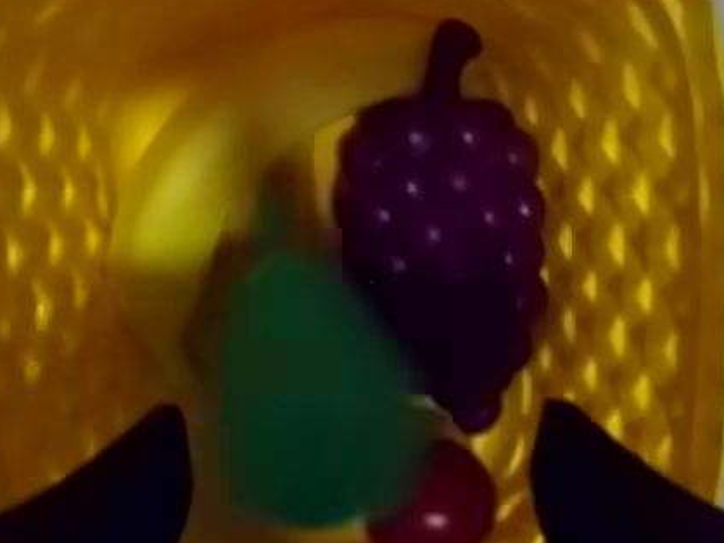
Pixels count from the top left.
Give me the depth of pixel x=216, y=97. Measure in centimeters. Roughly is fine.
Roughly 18 centimeters.

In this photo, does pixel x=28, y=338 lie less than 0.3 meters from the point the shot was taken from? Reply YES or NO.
YES

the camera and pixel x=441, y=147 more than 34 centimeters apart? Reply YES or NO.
NO

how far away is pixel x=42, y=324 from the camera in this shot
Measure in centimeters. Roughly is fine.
Around 14 centimeters.

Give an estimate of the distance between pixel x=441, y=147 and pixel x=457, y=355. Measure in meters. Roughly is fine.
I get 0.06 meters.

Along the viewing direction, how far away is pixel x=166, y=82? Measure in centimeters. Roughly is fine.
That's 18 centimeters.

